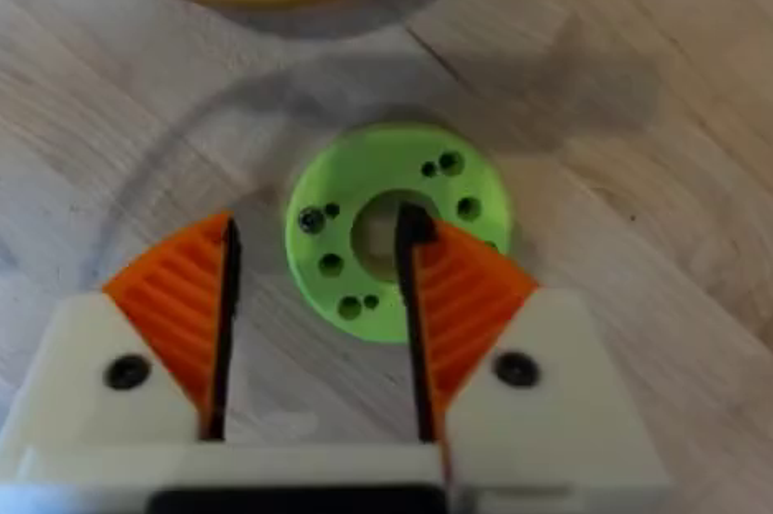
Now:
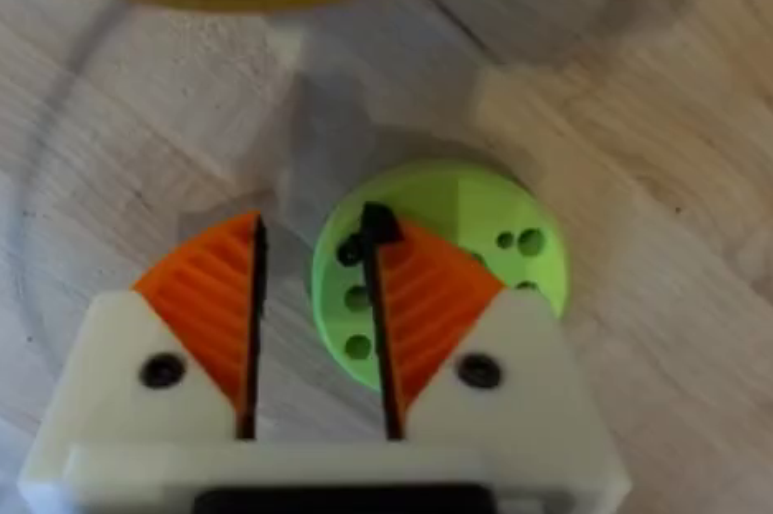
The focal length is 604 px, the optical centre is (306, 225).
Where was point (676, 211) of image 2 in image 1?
[631, 220]
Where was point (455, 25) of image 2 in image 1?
[434, 59]
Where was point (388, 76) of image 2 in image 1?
[379, 99]
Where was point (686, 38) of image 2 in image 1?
[626, 72]
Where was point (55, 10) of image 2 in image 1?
[112, 42]
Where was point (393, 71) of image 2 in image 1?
[383, 95]
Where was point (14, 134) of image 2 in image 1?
[69, 140]
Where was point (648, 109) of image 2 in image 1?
[599, 130]
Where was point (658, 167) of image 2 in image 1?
[612, 180]
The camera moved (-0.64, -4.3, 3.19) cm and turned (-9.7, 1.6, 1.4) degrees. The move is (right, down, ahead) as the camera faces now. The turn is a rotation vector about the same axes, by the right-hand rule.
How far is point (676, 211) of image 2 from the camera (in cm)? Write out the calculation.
Same point in image 1: (631, 220)
Lens distortion: small
Corrected for the turn = (631, 220) rotated by (9.7, -1.6, -1.4) degrees = (613, 110)
Parallax in y = 110 - 211 = -101 px
Pixels from centre = 110 - 225 = -115 px
Depth = (focal length * move down - pixels from centre * move ahead) / parallax = (604 * (-4.3) - (-115) * 3.19) / (-101) = (-2597.2 - (-366.85)) / (-101) = -2230.35 / (-101) = 22.1 cm
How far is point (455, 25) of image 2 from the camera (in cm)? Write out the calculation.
Same point in image 1: (434, 59)
Lens distortion: small
Corrected for the turn = (434, 59) rotated by (9.7, -1.6, -1.4) degrees = (418, -59)
Parallax in y = -59 - 25 = -84 px
Pixels from centre = -59 - 225 = -284 px
Depth = (focal length * move down - pixels from centre * move ahead) / parallax = (604 * (-4.3) - (-284) * 3.19) / (-84) = (-2597.2 - (-905.96)) / (-84) = -1691.24 / (-84) = 20.1 cm
